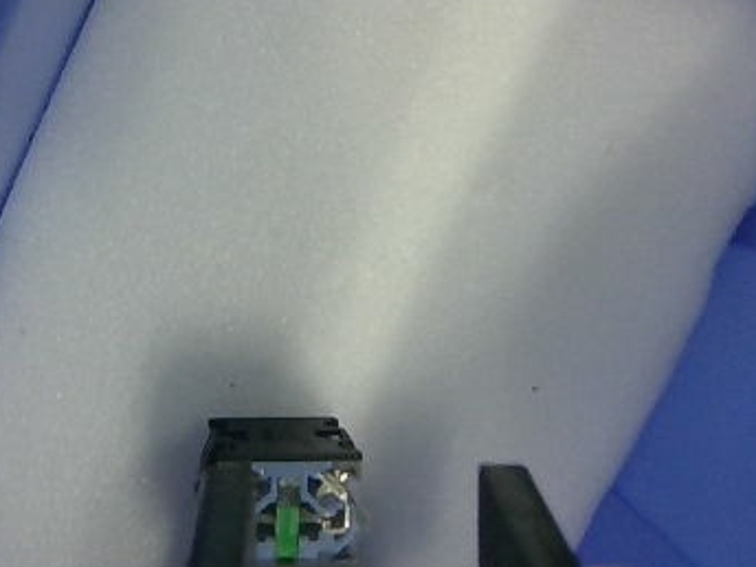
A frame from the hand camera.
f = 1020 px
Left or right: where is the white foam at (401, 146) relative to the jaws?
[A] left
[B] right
[B] right
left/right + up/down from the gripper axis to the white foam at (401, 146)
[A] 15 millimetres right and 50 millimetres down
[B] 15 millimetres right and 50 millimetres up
[B] 15 millimetres right and 50 millimetres up
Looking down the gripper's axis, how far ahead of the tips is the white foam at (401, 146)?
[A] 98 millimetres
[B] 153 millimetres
[A] 98 millimetres
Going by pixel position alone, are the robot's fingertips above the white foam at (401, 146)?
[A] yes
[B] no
[B] no
